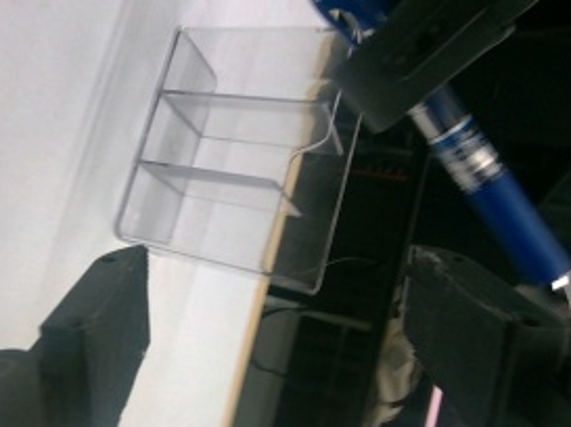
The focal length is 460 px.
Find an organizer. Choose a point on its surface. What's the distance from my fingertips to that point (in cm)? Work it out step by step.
Where the fingertips would meet: pixel (270, 285), depth ≈ 11.2 cm
Organizer: pixel (231, 204), depth ≈ 21.9 cm
Forward = object depth - fingertip depth = 21.9 - 11.2 = 10.7 cm
Right of the fingertips ≈ -1.1 cm
Down from the fingertips ≈ -3.1 cm
Distance = sqrt(forward^2 + right^2 + down^2) = sqrt(10.7^2 + (-1.1)^2 + (-3.1)^2) = 11.2 cm
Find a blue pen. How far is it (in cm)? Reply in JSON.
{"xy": [465, 151], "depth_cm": 13.5}
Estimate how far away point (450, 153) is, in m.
0.136
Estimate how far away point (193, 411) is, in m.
0.380
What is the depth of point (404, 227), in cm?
181.7
